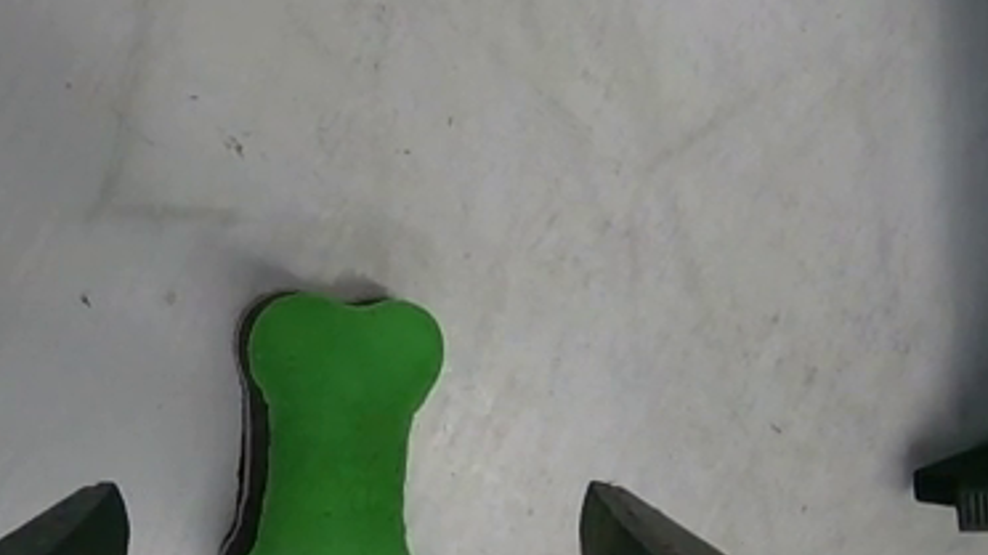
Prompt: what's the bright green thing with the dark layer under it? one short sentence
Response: It looks like a foam eraser or sponge pad.

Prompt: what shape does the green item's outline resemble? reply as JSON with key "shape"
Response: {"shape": "bone"}

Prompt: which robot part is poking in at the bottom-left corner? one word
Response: Gripper

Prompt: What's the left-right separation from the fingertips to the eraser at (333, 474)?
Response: Left 0.4 cm.

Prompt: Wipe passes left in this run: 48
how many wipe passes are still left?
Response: 48 passes

